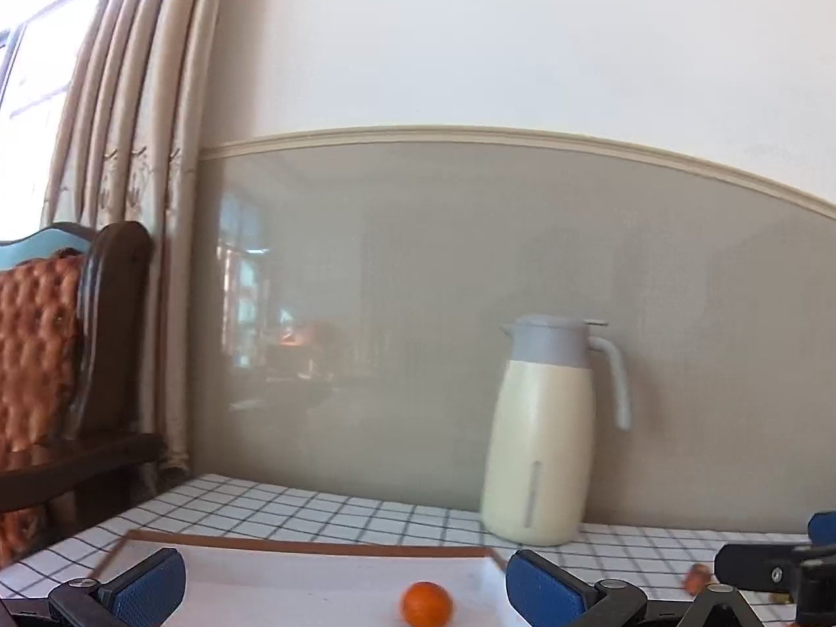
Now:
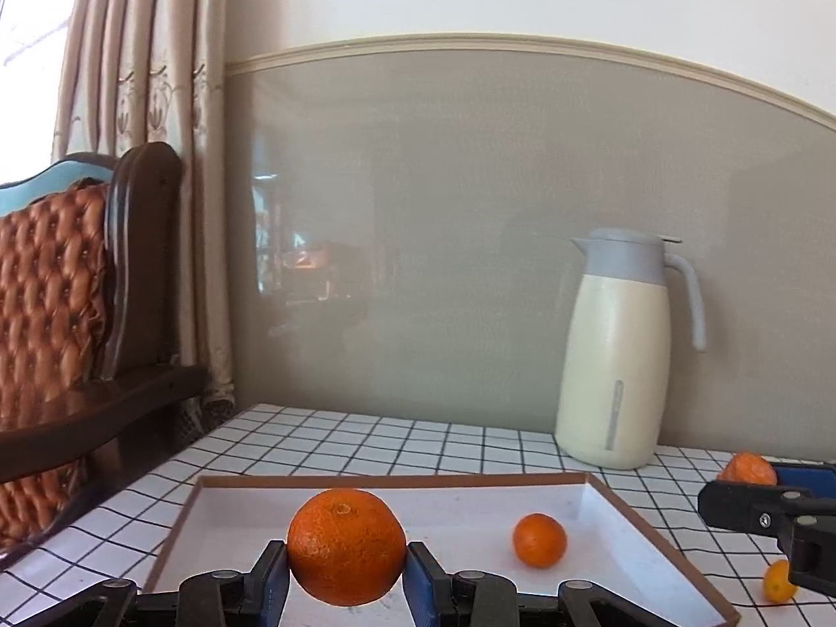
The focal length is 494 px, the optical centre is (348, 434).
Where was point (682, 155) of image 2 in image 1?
[621, 238]
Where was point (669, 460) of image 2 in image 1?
[596, 537]
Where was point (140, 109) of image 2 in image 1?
[121, 186]
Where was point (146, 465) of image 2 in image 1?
[97, 519]
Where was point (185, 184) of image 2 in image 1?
[154, 262]
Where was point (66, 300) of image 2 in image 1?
[39, 361]
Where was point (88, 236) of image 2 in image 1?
[63, 304]
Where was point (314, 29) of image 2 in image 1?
[282, 119]
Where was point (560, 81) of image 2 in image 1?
[504, 171]
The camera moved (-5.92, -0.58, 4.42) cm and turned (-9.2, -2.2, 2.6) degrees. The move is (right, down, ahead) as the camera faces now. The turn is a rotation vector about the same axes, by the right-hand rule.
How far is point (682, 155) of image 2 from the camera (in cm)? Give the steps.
Match in image 1: (621, 238)
Lens distortion: too large to triangulate
Depth by eye ≈ 47.5 cm
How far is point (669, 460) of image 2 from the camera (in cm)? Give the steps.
Match in image 1: (596, 537)
Lens distortion: too large to triangulate
Depth by eye ≈ 52.7 cm
